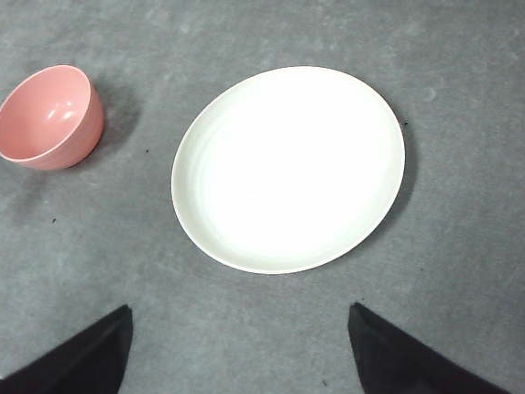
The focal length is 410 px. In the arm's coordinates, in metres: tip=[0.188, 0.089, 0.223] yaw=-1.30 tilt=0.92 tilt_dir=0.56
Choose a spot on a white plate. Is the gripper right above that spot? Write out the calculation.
White plate: at (288, 167)
Going straight down, the gripper lands at: (338, 391)
Error right in the image ≈ -0.023 m
Error up in the image ≈ 0.187 m
Image right, in the arm's axes = (cos(yaw), sin(yaw)) = (cos(-1.30), sin(-1.30)) = (0.267, -0.964)
Image up, in the arm's axes = (-sin(yaw), cos(yaw)) = (0.964, 0.267)
Move = error right · image right + error up · image up = -0.023 · (0.267, -0.964) + 0.187 · (0.964, 0.267) = (0.174, 0.072) m
Goal = tip + move = (0.188, 0.089) + (0.174, 0.072) = (0.362, 0.161) m
Length of the move = √(0.174² + 0.072²) = 0.188 m
Lined up (within 0.02 m)? 0.188 ≥ 0.02, so no
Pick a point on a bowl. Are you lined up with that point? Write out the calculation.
Bowl: at (49, 121)
Going straight down, the gripper lands at: (338, 391)
Error right in the image ≈ -0.293 m
Error up in the image ≈ 0.294 m
Image right, in the arm's axes = (cos(yaw), sin(yaw)) = (cos(-1.30), sin(-1.30)) = (0.267, -0.964)
Image up, in the arm's axes = (-sin(yaw), cos(yaw)) = (0.964, 0.267)
Move = error right · image right + error up · image up = -0.293 · (0.267, -0.964) + 0.294 · (0.964, 0.267) = (0.205, 0.361) m
Goal = tip + move = (0.188, 0.089) + (0.205, 0.361) = (0.393, 0.450) m
Length of the move = √(0.205² + 0.361²) = 0.415 m
Lined up (within 0.02 m)? 0.415 ≥ 0.02, so no
